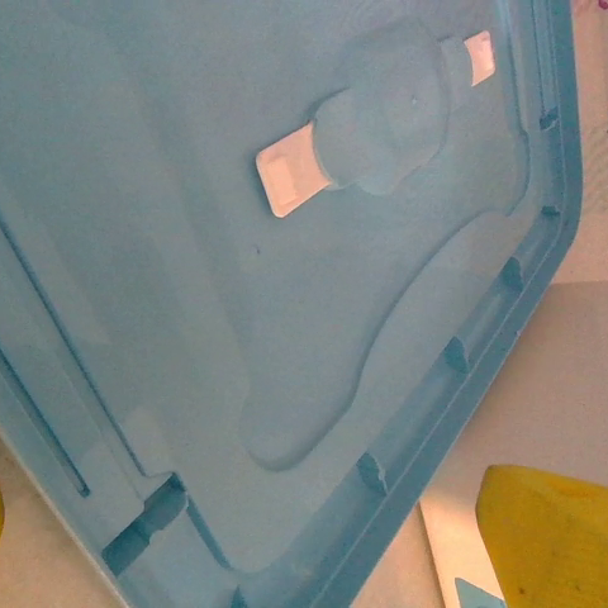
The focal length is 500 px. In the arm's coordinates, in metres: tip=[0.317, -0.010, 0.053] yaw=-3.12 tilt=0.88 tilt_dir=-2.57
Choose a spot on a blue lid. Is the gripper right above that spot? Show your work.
Blue lid: pixel (217, 253)
Where the gripper would land: (142, 455)
Gap right in the image ≈ 0.022 m
Gap up in the image ≈ 0.047 m
Image right, in the arm's axes = (cos(yaw), sin(yaw)) = (cos(-3.12), sin(-3.12)) = (-1.000, -0.022)
Image up, in the arm's axes = (-sin(yaw), cos(yaw)) = (0.022, -1.000)
Move = gap right × image right + gap up × image up = 0.022 × (-1.000, -0.022) + 0.047 × (0.022, -1.000) = (-0.021, -0.047) m
New position = tip + move = (0.317, -0.010) + (-0.021, -0.047) = (0.296, -0.057) m
Length of the move = √((-0.021)² + (-0.047)²) = 0.051 m
Lined up (within 0.02 m)? 0.051 ≥ 0.02, so no
